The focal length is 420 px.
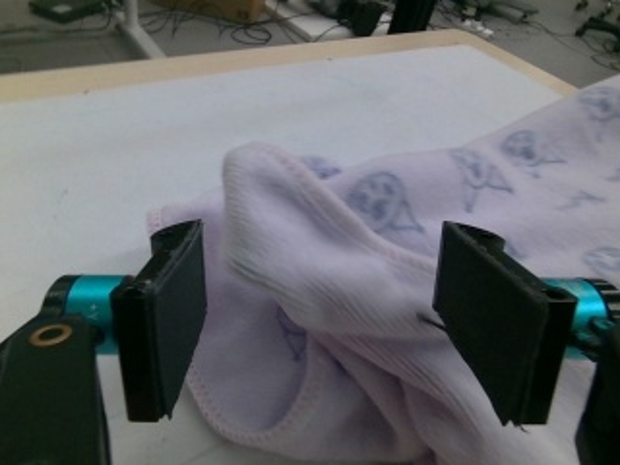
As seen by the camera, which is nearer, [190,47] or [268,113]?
[268,113]

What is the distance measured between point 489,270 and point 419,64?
359 millimetres

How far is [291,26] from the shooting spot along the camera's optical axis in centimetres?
210.4

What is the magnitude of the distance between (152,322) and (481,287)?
6.4 cm

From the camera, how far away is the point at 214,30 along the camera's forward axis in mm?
1925

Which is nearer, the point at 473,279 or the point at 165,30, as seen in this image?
the point at 473,279

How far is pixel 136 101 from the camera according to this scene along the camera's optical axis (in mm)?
261

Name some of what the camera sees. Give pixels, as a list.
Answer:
- garment [374,194]

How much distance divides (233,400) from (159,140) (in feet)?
0.524

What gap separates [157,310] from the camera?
7.0 cm

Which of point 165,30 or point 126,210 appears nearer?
point 126,210

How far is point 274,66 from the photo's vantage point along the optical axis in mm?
335

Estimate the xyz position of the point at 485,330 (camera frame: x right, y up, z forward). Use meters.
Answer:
(0.035, -0.019, 0.086)

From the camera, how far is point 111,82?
281mm

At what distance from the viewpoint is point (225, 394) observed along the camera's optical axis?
0.460 ft

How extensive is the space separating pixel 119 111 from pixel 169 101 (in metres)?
0.033

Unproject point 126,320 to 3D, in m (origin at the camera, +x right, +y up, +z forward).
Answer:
(-0.030, -0.015, 0.068)

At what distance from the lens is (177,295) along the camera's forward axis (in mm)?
79
